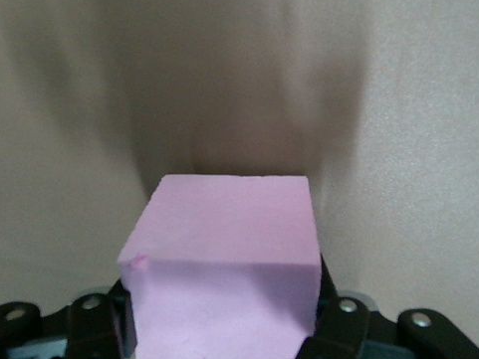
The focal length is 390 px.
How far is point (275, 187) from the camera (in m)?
0.156
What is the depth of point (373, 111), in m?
0.154
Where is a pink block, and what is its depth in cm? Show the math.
Pixel: (218, 260)
Opposite edges: (121, 271), (320, 271)
Size in the image = 320 − 121 = 199 px
Physical size ≈ 6.0 cm
Depth = focal length × physical size / size in the image = 390 × 6.0 / 199 = 11.8 cm
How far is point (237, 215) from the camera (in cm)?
13.8
